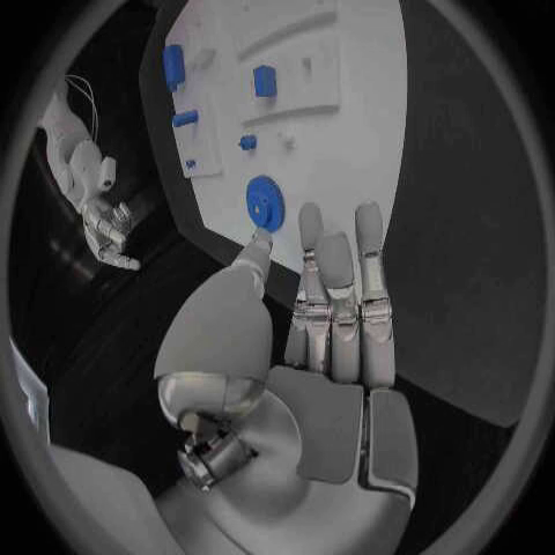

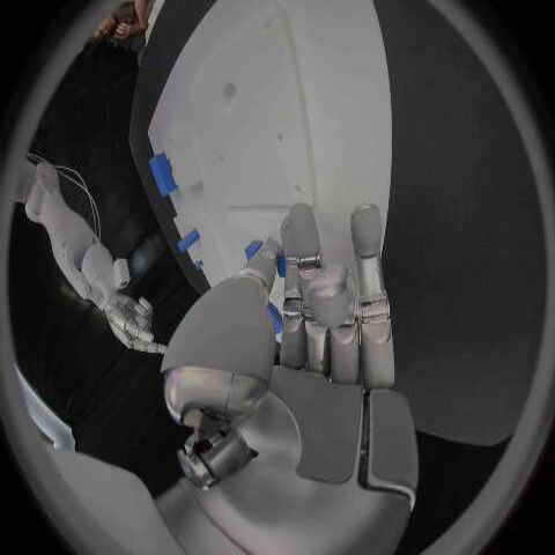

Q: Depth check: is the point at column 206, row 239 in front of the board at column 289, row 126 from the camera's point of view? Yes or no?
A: No
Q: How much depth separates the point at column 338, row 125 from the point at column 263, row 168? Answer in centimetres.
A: ~4cm
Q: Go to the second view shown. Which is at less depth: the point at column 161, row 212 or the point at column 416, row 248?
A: The point at column 416, row 248
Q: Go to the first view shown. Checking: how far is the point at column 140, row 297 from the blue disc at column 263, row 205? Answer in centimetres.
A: ~113cm
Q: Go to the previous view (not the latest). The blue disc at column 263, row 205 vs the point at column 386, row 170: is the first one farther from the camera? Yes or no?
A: Yes
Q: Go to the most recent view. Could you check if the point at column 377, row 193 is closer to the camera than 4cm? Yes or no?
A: No
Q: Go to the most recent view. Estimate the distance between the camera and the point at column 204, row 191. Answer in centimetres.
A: ~18cm
